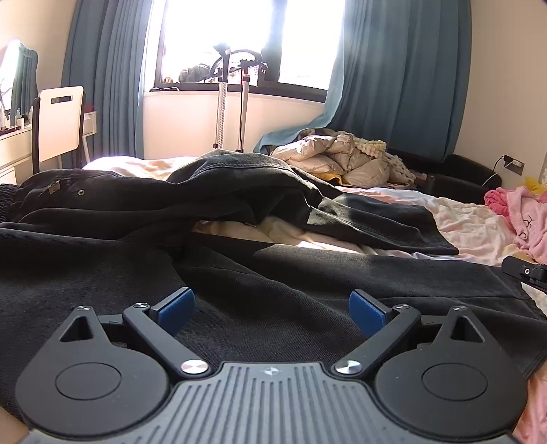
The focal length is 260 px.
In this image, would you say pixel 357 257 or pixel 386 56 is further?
pixel 386 56

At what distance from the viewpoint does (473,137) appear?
4.990ft

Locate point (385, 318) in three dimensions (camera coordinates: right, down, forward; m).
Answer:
(0.047, 0.040, 0.097)

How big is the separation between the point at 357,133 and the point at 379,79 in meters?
0.430

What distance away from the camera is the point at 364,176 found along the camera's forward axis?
125.1cm

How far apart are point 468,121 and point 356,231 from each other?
2009mm

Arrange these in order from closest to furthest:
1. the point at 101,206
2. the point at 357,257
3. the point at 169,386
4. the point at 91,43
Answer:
the point at 169,386 → the point at 101,206 → the point at 357,257 → the point at 91,43

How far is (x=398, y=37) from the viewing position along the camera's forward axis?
1.333 m

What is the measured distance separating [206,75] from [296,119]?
2.469ft

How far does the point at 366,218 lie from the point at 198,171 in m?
0.333

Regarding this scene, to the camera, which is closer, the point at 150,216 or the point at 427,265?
the point at 150,216

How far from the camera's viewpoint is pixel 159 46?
1.450 meters

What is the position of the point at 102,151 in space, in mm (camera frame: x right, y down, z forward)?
(-1203, -509, 1519)

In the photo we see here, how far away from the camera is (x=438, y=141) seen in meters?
1.731

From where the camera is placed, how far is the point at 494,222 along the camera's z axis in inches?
25.42

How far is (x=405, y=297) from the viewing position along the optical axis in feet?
0.943

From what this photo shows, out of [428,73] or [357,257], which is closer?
[357,257]

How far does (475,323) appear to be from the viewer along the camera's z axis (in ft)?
0.228

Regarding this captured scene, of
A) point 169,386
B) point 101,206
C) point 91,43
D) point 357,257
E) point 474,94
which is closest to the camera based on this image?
point 169,386

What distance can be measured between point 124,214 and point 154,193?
47mm

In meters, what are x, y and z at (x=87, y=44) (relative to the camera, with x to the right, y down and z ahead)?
(-1.297, -1.260, 1.150)

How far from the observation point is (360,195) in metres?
0.580

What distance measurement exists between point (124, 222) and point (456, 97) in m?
2.315
